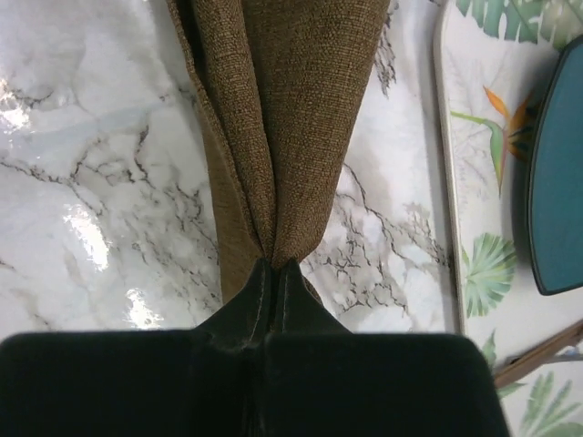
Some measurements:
**Question:** Of the two, pixel (98, 61) and pixel (291, 342), which one is farther back?
**Answer:** pixel (98, 61)

**Question:** How far off is pixel (17, 207) from whoever took this picture?
**Answer:** 16.4 cm

**Question:** Quick one: pixel (315, 111) nearer the lens than pixel (61, 46)?
**Answer:** yes

**Question:** What depth does the camera see pixel (89, 393) at?
**Answer:** 3.0 cm

**Question:** Checking: how far is pixel (522, 277) from my camera right now?
**Answer:** 28.2 cm

